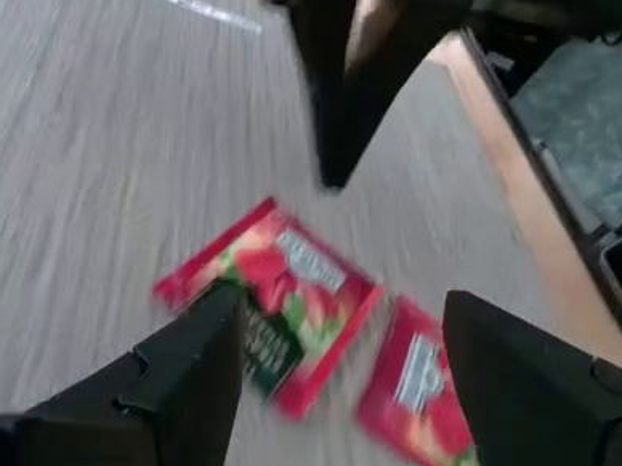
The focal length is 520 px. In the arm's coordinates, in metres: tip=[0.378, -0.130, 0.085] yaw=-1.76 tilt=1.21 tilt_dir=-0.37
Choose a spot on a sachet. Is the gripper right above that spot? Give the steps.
Sachet: at (271, 305)
Spot straight below the gripper: (231, 460)
Offset right in the picture ≈ 0.006 m
Offset up in the picture ≈ 0.057 m
Picture right, in the arm's axes = (cos(yaw), sin(yaw)) = (cos(-1.76), sin(-1.76)) = (-0.188, -0.982)
Picture up, in the arm's axes = (-sin(yaw), cos(yaw)) = (0.982, -0.188)
Move = offset right × picture right + offset up × picture up = 0.006 × (-0.188, -0.982) + 0.057 × (0.982, -0.188) = (0.055, -0.017) m
Goal = tip + move = (0.378, -0.130) + (0.055, -0.017) = (0.433, -0.147) m
Distance to move = √(0.055² + (-0.017)²) = 0.058 m
Lined up (within 0.02 m)? 0.058 ≥ 0.02, so no
